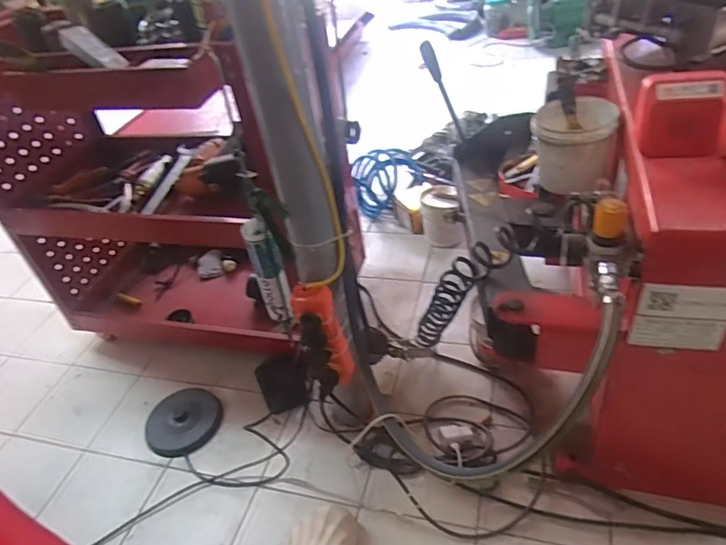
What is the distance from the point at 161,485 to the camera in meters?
1.064

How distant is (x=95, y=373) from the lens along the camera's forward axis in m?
1.368

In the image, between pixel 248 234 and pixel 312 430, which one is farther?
pixel 312 430

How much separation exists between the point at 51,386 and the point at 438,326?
1015 mm

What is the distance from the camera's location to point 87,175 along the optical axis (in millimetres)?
1505

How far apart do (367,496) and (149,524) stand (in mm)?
425

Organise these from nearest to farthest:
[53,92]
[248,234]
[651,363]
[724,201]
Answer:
[724,201] < [651,363] < [248,234] < [53,92]

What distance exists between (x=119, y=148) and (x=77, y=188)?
179 millimetres

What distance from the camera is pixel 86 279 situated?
4.878 feet

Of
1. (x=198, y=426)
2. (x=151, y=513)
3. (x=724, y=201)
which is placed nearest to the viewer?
(x=724, y=201)

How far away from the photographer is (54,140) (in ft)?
4.597

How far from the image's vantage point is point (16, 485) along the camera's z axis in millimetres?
1114

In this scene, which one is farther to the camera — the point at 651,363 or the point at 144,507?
the point at 144,507

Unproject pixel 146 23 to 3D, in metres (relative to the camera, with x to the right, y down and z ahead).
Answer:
(-0.438, -0.504, 1.063)

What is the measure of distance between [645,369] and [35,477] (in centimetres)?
121.8

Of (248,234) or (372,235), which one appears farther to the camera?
(372,235)

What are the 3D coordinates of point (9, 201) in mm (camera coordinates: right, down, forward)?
(-869, -174, 1293)

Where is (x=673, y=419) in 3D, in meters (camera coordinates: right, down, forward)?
(0.481, 0.228, 0.813)

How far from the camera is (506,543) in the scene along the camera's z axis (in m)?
0.853

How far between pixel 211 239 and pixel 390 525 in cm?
115.9

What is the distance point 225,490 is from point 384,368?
0.418 meters

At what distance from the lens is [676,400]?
31.58 inches

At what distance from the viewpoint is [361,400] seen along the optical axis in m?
1.056
